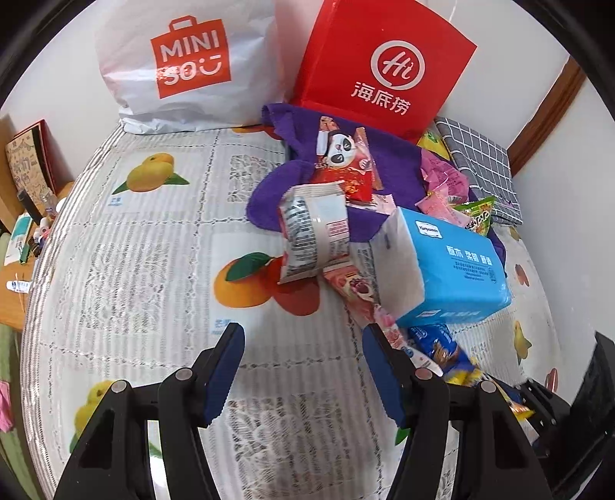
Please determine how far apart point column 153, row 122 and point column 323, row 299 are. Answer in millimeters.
308 mm.

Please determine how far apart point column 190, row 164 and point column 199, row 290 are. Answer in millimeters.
151 mm.

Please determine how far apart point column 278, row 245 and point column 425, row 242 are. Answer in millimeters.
121 mm.

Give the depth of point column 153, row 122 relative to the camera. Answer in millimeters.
223 mm.

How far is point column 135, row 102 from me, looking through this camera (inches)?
7 in.

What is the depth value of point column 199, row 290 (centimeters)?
16 cm.

